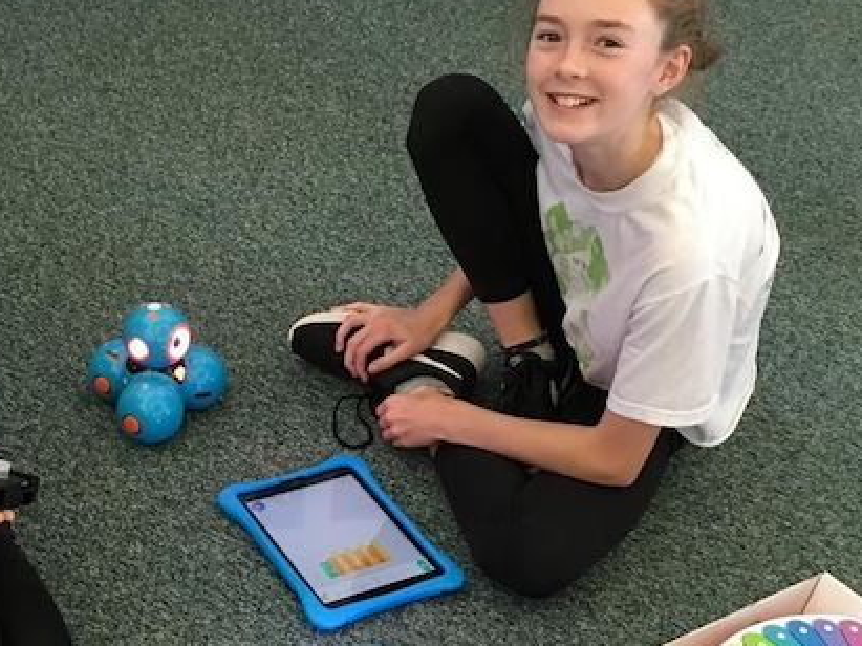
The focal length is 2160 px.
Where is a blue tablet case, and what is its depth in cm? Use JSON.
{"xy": [296, 582], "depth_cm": 231.3}
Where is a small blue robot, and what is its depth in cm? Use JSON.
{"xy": [156, 374], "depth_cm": 248.8}
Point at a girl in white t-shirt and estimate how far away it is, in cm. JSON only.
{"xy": [573, 273], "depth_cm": 237.6}
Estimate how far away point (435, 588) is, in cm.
232.8
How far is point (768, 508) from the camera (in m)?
2.48
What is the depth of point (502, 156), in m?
2.48
